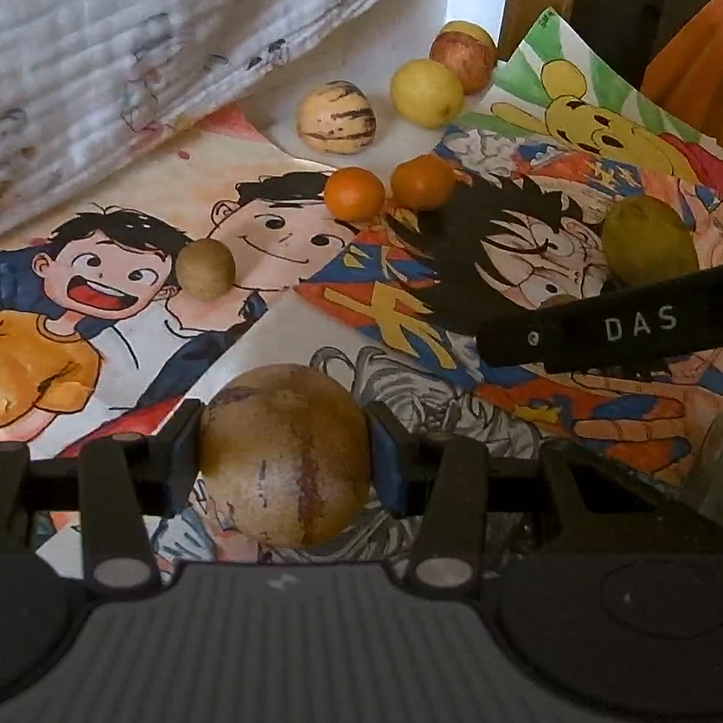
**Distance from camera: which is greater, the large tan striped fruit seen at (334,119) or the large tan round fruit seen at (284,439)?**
The large tan striped fruit

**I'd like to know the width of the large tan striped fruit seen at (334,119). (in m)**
Roughly 0.051 meters

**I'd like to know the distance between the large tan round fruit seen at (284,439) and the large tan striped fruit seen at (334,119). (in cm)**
Roughly 26.3 centimeters

